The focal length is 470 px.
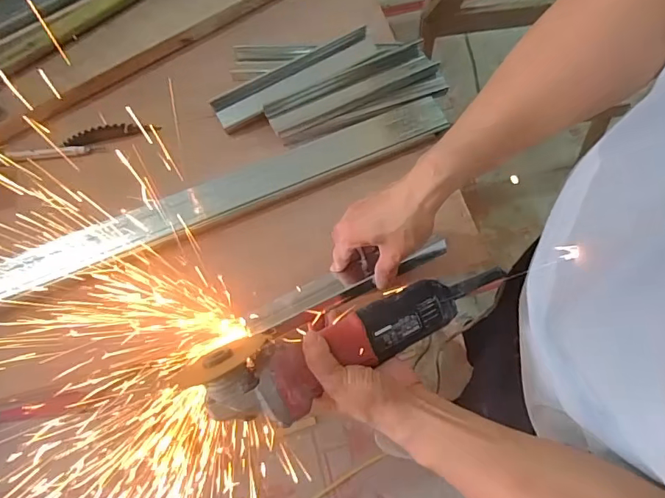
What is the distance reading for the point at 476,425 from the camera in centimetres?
39.1

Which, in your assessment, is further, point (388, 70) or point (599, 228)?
point (388, 70)

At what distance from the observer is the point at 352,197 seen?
586mm

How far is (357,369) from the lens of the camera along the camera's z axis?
17.27 inches

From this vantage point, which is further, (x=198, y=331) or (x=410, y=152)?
(x=410, y=152)

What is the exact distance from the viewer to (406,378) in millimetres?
444

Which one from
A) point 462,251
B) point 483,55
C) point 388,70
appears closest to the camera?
point 462,251

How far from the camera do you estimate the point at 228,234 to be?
0.556 meters

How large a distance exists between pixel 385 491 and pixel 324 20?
1.043 metres

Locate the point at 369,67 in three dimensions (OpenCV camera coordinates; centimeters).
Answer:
(5.0, -24.2, 62.2)

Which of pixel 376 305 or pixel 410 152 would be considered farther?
pixel 410 152

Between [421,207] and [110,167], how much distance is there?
42.2 centimetres

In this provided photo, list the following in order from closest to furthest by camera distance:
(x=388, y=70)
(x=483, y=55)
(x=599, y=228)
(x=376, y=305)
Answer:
(x=599, y=228) → (x=376, y=305) → (x=388, y=70) → (x=483, y=55)

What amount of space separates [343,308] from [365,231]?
0.317ft

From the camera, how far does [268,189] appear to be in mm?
566

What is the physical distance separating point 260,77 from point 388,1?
1.333m

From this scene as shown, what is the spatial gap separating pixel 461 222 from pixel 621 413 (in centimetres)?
30.3

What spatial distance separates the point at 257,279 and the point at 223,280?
36mm

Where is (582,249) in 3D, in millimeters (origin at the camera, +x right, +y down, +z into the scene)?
(175, 0, 322)

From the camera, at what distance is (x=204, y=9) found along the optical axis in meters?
0.659

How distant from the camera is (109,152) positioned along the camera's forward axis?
0.610 meters

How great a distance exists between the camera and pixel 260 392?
0.427 meters

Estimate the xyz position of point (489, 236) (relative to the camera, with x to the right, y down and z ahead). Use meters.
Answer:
(0.461, -0.035, 1.356)
